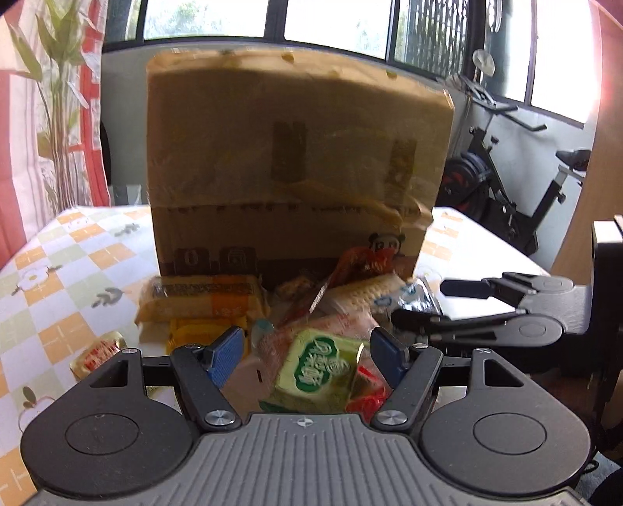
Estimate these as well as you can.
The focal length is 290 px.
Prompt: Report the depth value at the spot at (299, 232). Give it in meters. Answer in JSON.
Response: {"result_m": 0.275}

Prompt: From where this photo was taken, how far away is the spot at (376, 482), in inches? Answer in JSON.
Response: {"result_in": 1.6}

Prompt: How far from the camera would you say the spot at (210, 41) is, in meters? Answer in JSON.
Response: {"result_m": 1.116}

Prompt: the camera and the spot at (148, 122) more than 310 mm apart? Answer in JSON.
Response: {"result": false}

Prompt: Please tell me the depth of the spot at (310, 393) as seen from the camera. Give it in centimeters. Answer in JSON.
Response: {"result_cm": 14.5}

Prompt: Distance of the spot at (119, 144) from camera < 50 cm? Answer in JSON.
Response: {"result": false}

